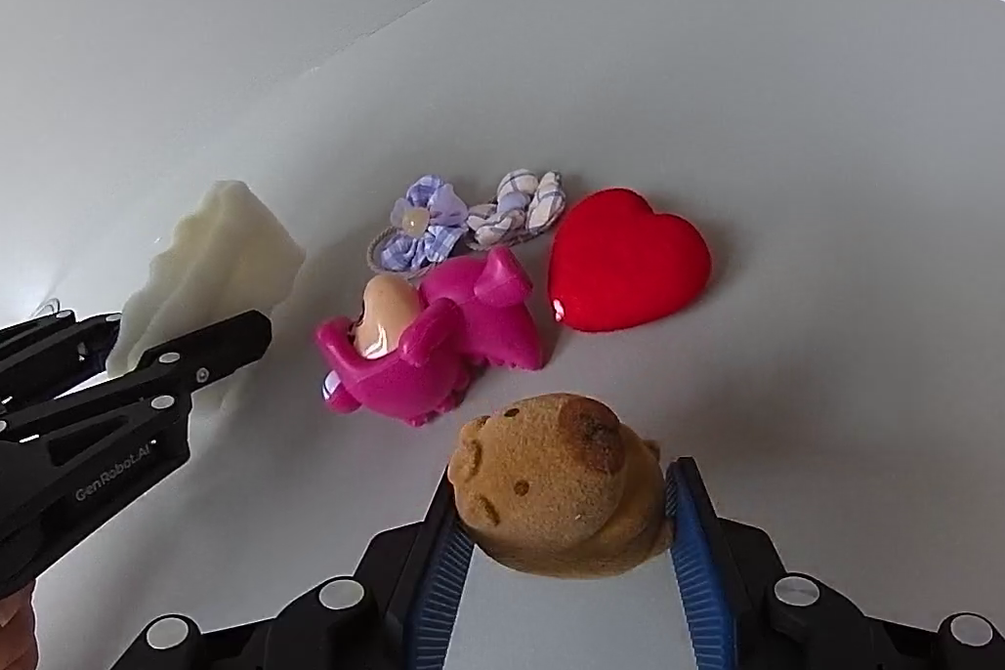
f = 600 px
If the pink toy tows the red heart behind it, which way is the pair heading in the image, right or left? left
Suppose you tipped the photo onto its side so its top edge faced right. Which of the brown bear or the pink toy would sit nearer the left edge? the brown bear
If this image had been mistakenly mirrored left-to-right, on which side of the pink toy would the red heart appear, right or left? left
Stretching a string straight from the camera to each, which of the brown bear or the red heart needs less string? the brown bear
